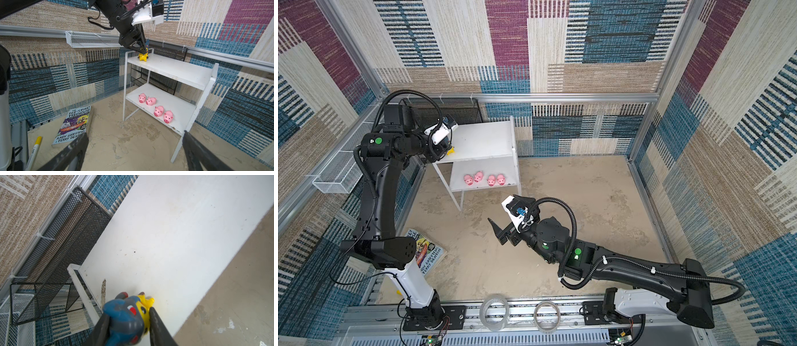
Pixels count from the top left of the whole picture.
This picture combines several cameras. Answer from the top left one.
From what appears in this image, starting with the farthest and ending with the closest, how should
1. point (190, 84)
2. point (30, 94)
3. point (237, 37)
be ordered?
point (30, 94), point (237, 37), point (190, 84)

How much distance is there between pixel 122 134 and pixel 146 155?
143mm

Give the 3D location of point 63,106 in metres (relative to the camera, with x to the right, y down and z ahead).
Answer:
(-0.446, 0.127, 0.595)

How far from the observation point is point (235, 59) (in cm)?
39.8

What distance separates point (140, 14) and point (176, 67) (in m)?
0.198

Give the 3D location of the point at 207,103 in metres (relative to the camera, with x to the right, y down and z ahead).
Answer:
(0.417, 0.103, 0.556)

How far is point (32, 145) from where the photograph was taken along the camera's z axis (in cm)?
39.8

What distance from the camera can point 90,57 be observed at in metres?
0.601

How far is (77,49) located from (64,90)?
24.0 cm

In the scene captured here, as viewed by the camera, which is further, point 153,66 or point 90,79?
point 90,79

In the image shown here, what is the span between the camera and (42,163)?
1.156 ft

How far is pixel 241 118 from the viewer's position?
46.9 cm

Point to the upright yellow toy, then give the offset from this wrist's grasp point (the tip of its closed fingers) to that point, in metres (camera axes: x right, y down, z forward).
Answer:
(143, 57), offset (0.031, -0.148, 0.275)

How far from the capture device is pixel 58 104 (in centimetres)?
57.2

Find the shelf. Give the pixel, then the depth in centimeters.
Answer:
[177,69], 33.1 centimeters

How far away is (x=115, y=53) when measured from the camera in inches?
28.22

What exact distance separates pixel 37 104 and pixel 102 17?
0.565m

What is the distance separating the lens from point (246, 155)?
1.488 ft

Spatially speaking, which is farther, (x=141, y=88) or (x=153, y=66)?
(x=141, y=88)
